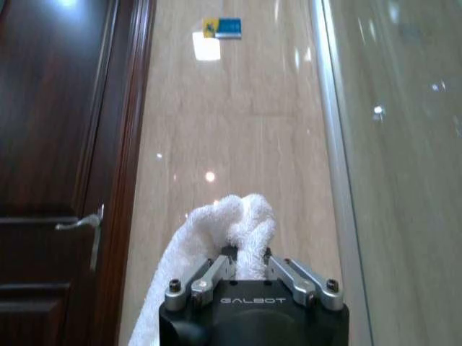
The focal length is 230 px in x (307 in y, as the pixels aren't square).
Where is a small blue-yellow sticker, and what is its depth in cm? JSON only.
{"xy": [219, 28], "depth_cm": 73.4}
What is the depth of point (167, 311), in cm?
12.1
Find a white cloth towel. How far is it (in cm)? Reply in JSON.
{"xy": [241, 223], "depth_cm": 19.6}
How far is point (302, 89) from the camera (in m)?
0.67
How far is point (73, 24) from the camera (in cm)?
84.9
